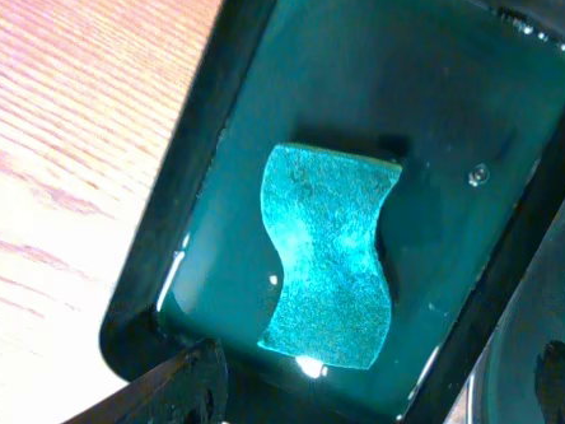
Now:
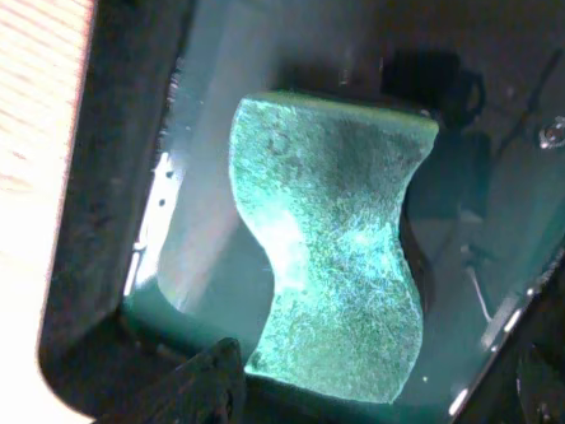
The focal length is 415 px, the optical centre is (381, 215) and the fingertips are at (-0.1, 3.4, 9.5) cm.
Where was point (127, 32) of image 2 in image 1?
[205, 100]
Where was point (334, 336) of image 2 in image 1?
[327, 313]
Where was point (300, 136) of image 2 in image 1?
[313, 170]
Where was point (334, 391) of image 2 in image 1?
[325, 359]
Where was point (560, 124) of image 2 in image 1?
[482, 169]
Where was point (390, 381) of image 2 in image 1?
[367, 351]
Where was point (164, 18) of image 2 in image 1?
[225, 93]
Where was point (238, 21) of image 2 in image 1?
[271, 95]
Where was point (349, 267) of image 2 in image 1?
[340, 262]
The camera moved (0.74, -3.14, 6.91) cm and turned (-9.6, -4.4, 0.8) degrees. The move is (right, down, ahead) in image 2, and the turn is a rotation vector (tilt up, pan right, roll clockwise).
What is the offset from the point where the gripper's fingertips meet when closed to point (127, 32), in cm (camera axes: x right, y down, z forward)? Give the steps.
Same point in image 1: (205, 100)
Lens distortion: small
Without the rotation = (205, 100) rotated by (9.6, 4.4, -0.8) degrees = (230, 28)
Parallax in x = 230 - 127 = 103 px
Pixels from centre = 230 - 381 = -151 px
Depth = (focal length * move right - pixels from centre * move ahead) / parallax = (415 * 0.74 - (-151) * 6.91) / 103 = (307.1 - (-1043.41)) / 103 = 1350.51 / 103 = 13.1 cm
Right of the camera = (x - centre x) * depth / focal length = (127 - 381) * 13.1 / 415 = -8.0 cm
Down from the camera = (y - centre y) * depth / focal length = (32 - 215) * 13.1 / 415 = -5.8 cm
Offset = (right, down, depth) - fingertips = (-8.0, -5.8, 13.1) - (-0.1, 3.4, 9.5) = (-7.9, -9.2, 3.6) cm
Between the fingers? no
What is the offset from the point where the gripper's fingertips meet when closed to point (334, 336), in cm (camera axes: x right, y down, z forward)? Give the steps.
Same point in image 1: (327, 313)
Lens distortion: small
Without the rotation = (327, 313) rotated by (9.6, 4.4, -0.8) degrees = (361, 242)
Parallax in y = 242 - 336 = -94 px
Pixels from centre = 242 - 215 = 27 px
Depth = (focal length * move down - pixels from centre * move ahead) / parallax = (415 * (-3.14) - 27 * 6.91) / (-94) = (-1303.1 - 186.57) / (-94) = -1489.67 / (-94) = 15.8 cm
Right of the camera = (x - centre x) * depth / focal length = (334 - 381) * 15.8 / 415 = -1.8 cm
Down from the camera = (y - centre y) * depth / focal length = (336 - 215) * 15.8 / 415 = 4.6 cm
Offset = (right, down, depth) - fingertips = (-1.8, 4.6, 15.8) - (-0.1, 3.4, 9.5) = (-1.7, 1.2, 6.3) cm
Between the fingers? no
